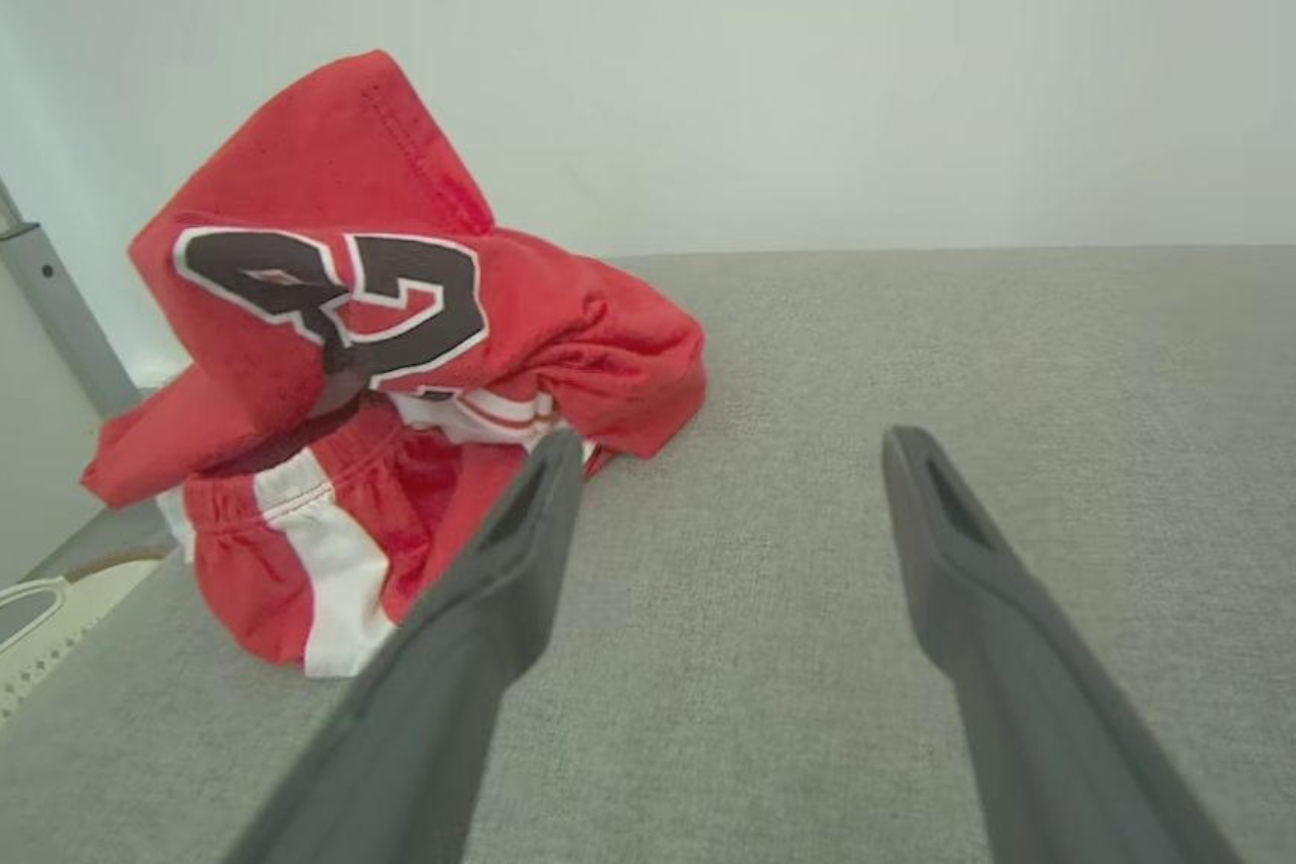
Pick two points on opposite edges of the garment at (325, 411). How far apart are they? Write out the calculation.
True size ≈ 15.8 cm
Endpoints: (185, 552), (507, 230)
Size in pixels = √((507 − 185)² + (552 − 230)²) = 455 px
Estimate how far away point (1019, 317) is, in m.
0.371
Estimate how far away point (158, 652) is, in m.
0.269
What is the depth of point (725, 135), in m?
0.633
